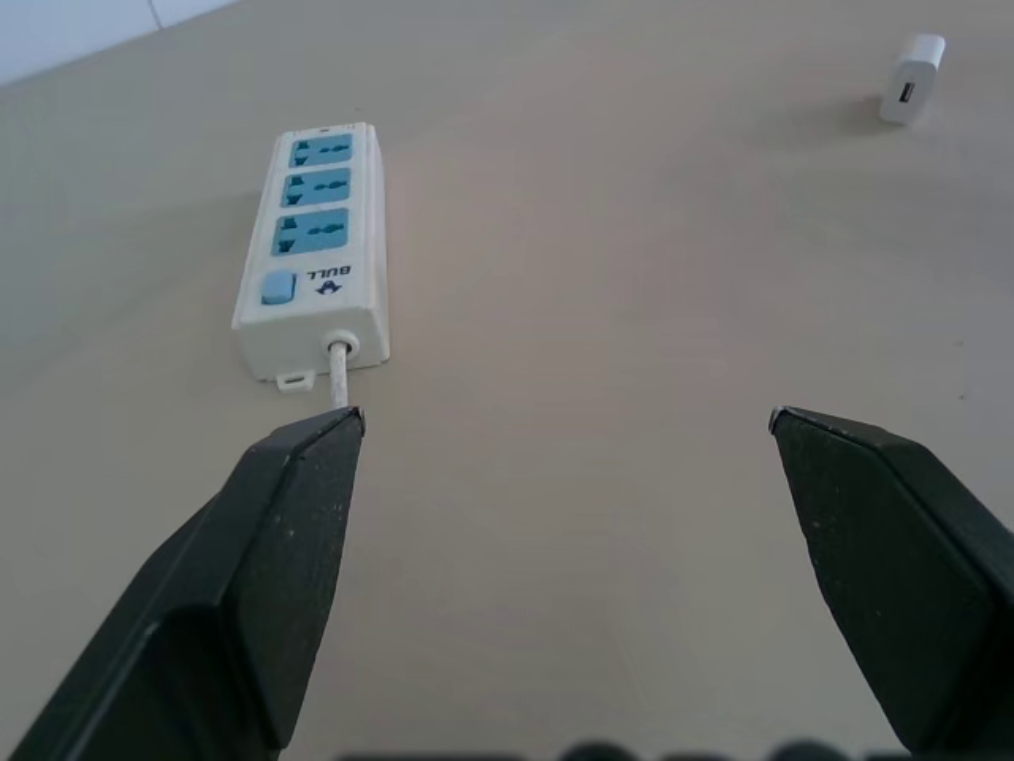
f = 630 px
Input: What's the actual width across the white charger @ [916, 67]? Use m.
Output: 0.022 meters
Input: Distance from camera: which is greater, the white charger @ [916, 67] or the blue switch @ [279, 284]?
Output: the white charger
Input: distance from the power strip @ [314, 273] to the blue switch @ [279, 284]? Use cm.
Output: 1.4 centimeters
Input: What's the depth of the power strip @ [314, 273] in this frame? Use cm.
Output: 23.9 centimeters
